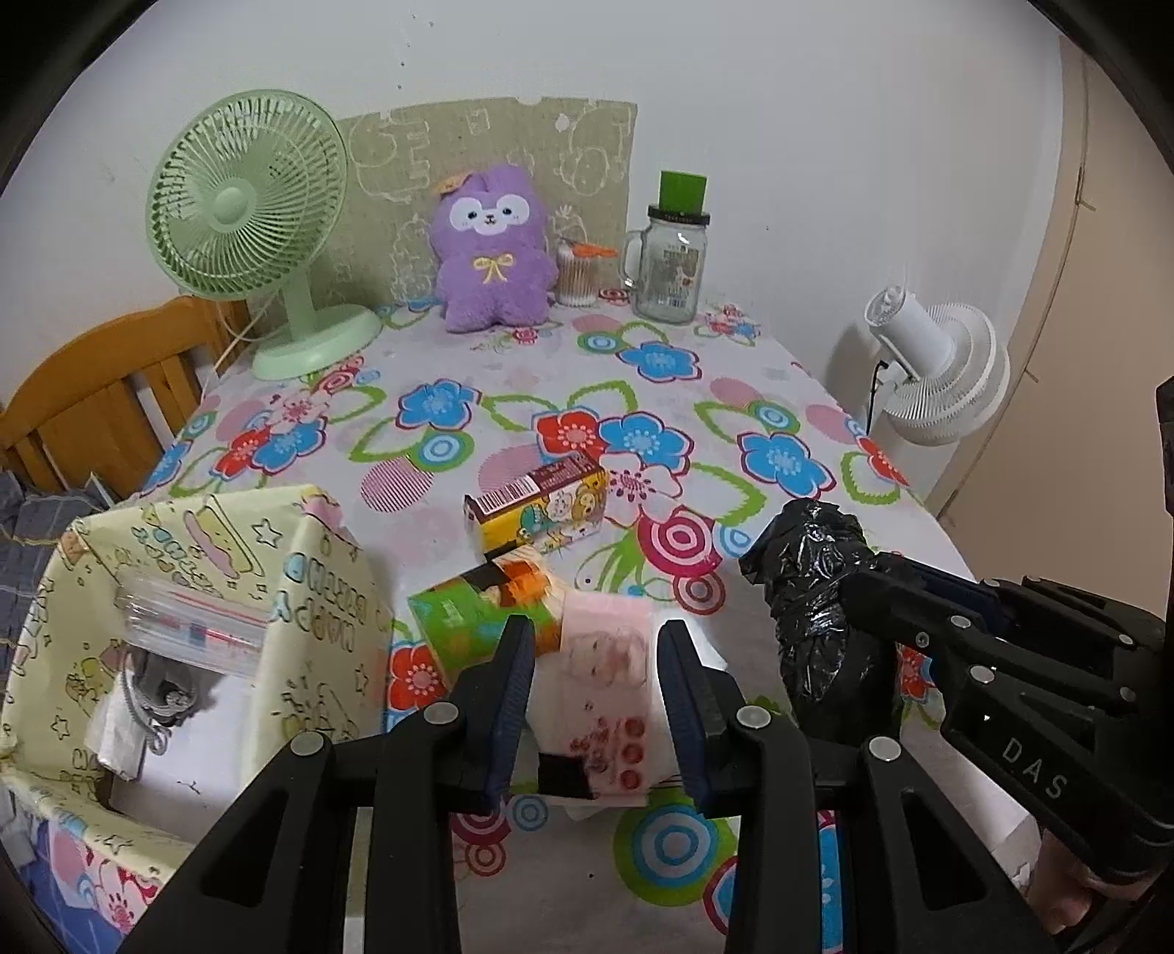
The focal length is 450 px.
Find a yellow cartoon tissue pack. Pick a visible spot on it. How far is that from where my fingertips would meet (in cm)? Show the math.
Where the fingertips would meet: at (590, 630), depth ≈ 13.1 cm
Yellow cartoon tissue pack: at (548, 508), depth ≈ 22.5 cm
Ahead = object depth - fingertip depth = 22.5 - 13.1 = 9.4 cm
Right of the fingertips ≈ -2.1 cm
Down from the fingertips ≈ -3.7 cm
Distance = √(ahead² + right² + down²) = √(9.4² + (-2.1)² + (-3.7)²) = 10.3 cm
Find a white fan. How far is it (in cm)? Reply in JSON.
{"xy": [952, 369], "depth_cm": 53.9}
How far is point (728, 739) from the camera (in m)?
0.075
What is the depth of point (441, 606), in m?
0.199
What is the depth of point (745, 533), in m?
0.277
